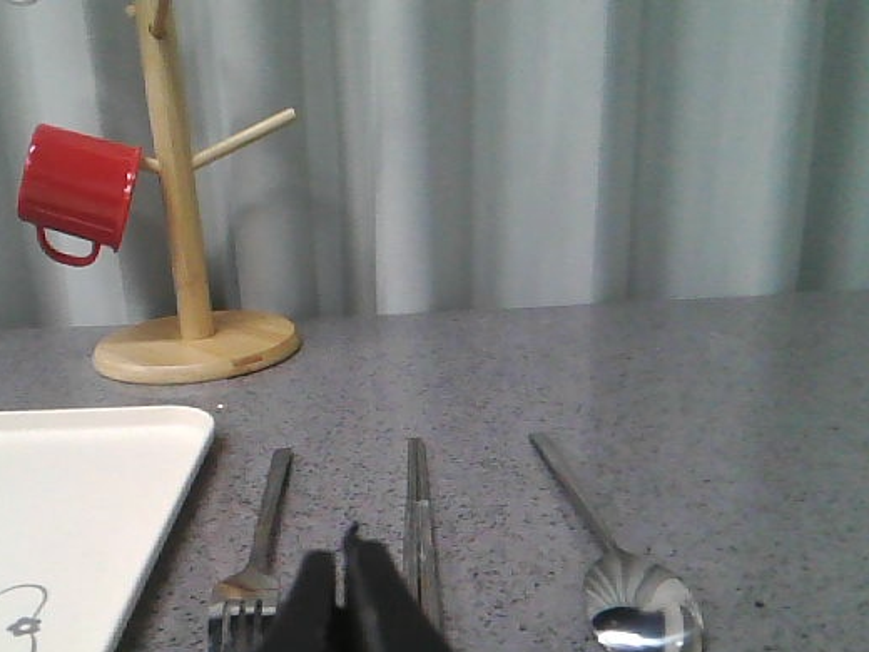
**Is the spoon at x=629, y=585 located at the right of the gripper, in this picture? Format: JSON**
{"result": true}

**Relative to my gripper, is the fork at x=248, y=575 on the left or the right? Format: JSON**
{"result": "left"}

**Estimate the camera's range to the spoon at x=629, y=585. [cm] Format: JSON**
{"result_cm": 29.4}

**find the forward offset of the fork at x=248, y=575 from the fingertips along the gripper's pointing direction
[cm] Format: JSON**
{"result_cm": 15.6}

